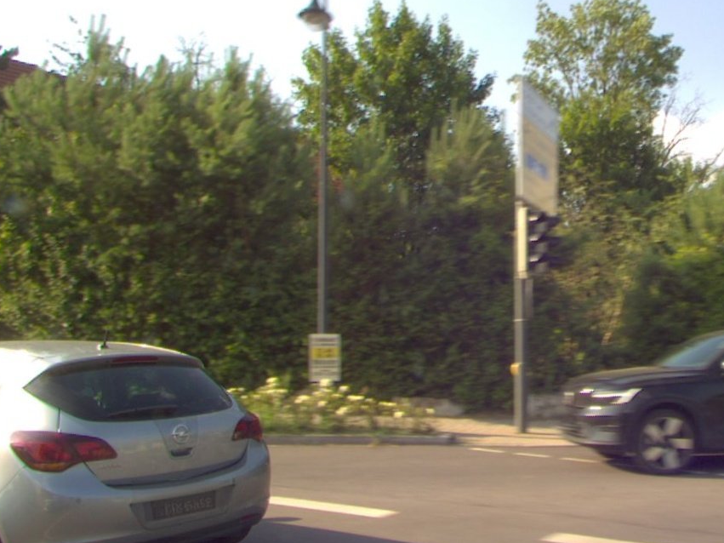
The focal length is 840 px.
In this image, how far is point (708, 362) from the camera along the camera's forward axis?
29.1 ft

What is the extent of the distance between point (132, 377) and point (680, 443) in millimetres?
5974

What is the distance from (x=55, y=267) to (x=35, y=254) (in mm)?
497

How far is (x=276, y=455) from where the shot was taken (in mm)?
5444

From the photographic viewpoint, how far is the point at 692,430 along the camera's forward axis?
8589 mm

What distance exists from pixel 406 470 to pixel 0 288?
12.2 metres

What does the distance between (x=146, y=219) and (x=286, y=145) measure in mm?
3284

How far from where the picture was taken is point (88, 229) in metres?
17.7

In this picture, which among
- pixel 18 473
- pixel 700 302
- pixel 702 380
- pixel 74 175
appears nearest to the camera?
pixel 18 473

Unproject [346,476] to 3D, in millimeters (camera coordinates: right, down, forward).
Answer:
(-149, 2119, 9098)

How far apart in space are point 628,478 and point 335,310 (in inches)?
317

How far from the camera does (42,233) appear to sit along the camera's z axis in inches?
720

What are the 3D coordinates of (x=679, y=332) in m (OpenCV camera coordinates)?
(5.56, 1.00, 13.97)

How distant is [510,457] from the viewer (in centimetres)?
1025

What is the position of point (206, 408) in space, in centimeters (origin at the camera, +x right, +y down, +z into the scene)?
(-90, 79, 523)

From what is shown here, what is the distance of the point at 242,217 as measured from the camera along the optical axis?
16.5 metres

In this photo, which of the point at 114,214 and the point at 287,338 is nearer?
the point at 287,338

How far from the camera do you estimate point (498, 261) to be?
14603 mm

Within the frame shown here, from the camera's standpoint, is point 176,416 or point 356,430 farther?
point 356,430

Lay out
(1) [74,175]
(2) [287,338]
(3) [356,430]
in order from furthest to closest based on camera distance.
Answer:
(1) [74,175] → (2) [287,338] → (3) [356,430]

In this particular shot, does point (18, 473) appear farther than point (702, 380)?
No

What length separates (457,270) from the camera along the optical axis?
48.8 feet

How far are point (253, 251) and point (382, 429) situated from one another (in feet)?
17.2
